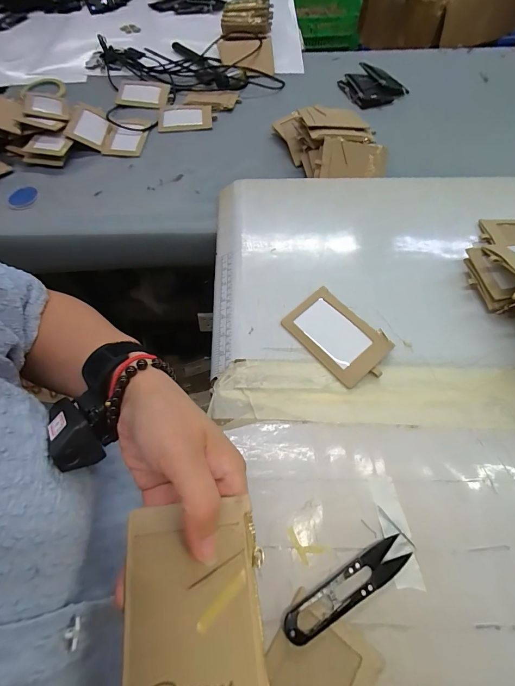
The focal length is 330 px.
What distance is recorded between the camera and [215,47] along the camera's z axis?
706mm

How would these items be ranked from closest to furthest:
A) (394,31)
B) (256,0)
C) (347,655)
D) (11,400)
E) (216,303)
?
(11,400)
(347,655)
(216,303)
(256,0)
(394,31)

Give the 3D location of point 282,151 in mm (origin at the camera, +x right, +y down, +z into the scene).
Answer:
(47, -375, 607)

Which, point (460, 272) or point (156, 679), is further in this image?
point (460, 272)

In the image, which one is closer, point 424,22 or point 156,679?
point 156,679

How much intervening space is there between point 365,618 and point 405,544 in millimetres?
67

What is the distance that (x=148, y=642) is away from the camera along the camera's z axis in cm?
17.9

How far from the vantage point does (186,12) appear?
861mm

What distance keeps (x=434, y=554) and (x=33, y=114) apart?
823 millimetres

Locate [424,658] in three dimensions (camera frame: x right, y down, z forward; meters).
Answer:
(0.127, 0.241, 0.286)

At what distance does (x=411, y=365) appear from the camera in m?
0.388

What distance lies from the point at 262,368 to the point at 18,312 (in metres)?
0.244

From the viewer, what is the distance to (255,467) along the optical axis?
13.48 inches

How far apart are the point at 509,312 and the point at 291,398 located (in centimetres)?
29.0

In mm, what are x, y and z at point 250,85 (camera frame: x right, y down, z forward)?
(-16, -591, 695)

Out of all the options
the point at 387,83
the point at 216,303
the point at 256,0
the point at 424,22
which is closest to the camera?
the point at 216,303

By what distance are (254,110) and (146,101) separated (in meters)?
0.232

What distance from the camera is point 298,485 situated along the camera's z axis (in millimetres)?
336

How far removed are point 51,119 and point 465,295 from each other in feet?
2.382

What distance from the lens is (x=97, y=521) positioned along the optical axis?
0.956ft

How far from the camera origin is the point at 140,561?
19.2cm

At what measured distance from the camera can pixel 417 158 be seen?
0.710 m

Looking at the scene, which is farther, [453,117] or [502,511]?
[453,117]
